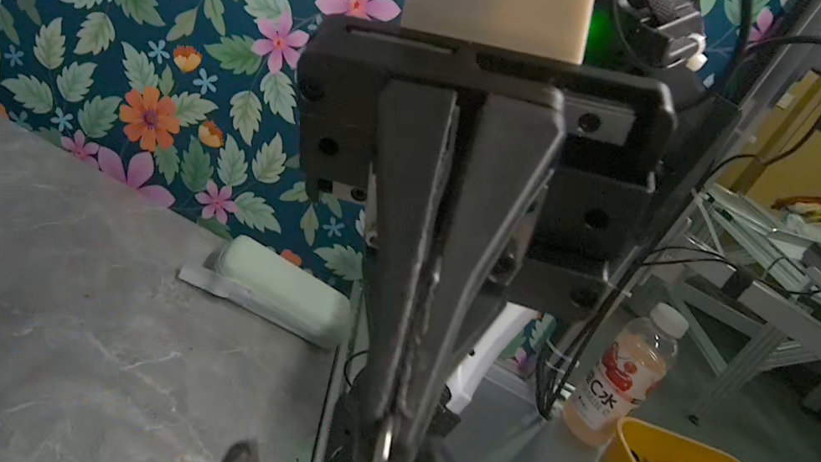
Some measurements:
**Suppose the image is cut in two down the middle and only the right piece is saved. Is the bottle at x=638, y=355 in the saved piece?**
yes

**To push the bottle at x=638, y=355 off the nearer of the photo's left and right edges, which side of it do I poke, left or right?**
left

